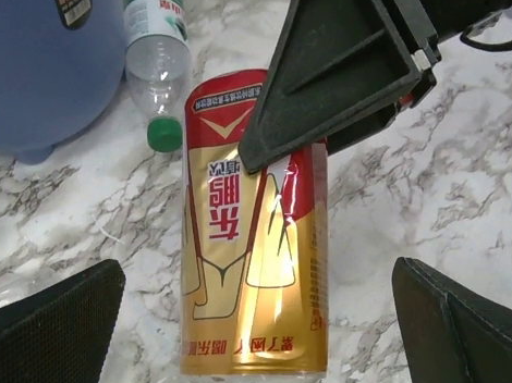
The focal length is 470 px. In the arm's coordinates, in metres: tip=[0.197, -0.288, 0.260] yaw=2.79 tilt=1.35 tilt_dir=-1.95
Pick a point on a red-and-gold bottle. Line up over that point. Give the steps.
Red-and-gold bottle: at (255, 301)
Where the gripper would land: (246, 305)
Gap right in the image ≈ 0.003 m
Gap up in the image ≈ 0.002 m
Image right, in the arm's axes = (cos(yaw), sin(yaw)) = (cos(2.79), sin(2.79)) = (-0.939, 0.344)
Image up, in the arm's axes = (-sin(yaw), cos(yaw)) = (-0.344, -0.939)
Move = gap right · image right + gap up · image up = 0.003 · (-0.939, 0.344) + 0.002 · (-0.344, -0.939) = (-0.004, -0.001) m
Target = tip + move = (0.197, -0.288) + (-0.004, -0.001) = (0.193, -0.289) m
Length of the move = √((-0.004)² + (-0.001)²) = 0.004 m
Lined up before the move (within 0.02 m)? 0.004 < 0.02, so yes
